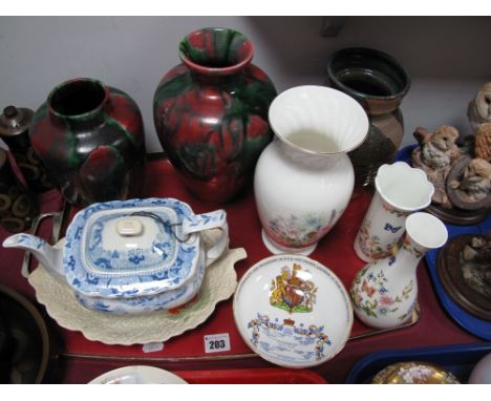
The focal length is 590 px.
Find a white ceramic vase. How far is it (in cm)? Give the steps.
Position in the image: (306, 166)
Edges: (285, 252), (327, 88)
Size in the image = sqrt((327 - 285)**2 + (252 - 88)**2) = 169 px
True size ~ 20.3 cm
Depth = focal length * true size / size in the image = 590 * 20.3 / 169 = 70.9 cm
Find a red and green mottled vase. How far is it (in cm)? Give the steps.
Position in the image: (214, 112)
Edges: (212, 201), (216, 28)
Size in the image = sqrt((216 - 212)**2 + (201 - 28)**2) = 173 px
True size ~ 20.7 cm
Depth = focal length * true size / size in the image = 590 * 20.7 / 173 = 70.6 cm
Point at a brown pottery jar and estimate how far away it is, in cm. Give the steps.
Position in the image: (376, 102)
Edges: (365, 48), (372, 182)
Size in the image = sqrt((372 - 365)**2 + (182 - 48)**2) = 134 px
True size ~ 17.8 cm
Depth = focal length * true size / size in the image = 590 * 17.8 / 134 = 78.4 cm
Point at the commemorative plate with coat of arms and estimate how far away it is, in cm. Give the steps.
Position in the image: (293, 311)
Edges: (240, 280), (345, 341)
Size in the image = sqrt((345 - 240)**2 + (341 - 280)**2) = 121 px
True size ~ 15.3 cm
Depth = focal length * true size / size in the image = 590 * 15.3 / 121 = 74.6 cm
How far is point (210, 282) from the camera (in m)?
0.751
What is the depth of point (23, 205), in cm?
81.5
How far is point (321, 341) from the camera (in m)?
0.719
